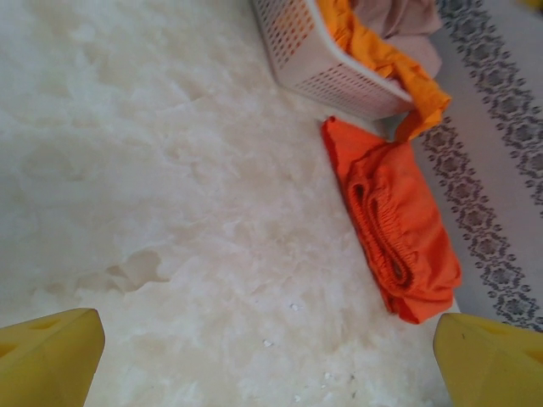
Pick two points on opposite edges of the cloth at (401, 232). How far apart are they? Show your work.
Physical span ≈ 30.5 cm
Edges: (361, 130), (433, 314)
Span in the image = sqrt((433 - 361)^2 + (314 - 130)^2) = 198 px
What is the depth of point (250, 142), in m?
0.38
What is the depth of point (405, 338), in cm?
44.8
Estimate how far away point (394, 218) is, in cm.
46.4
